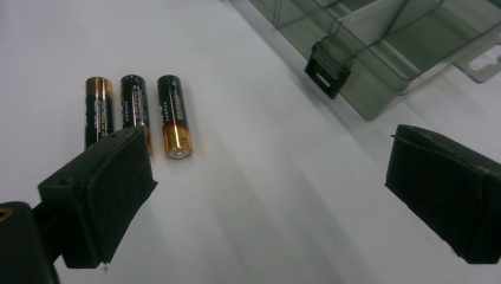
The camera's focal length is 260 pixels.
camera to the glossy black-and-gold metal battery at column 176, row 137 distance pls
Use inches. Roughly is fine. 5 in.
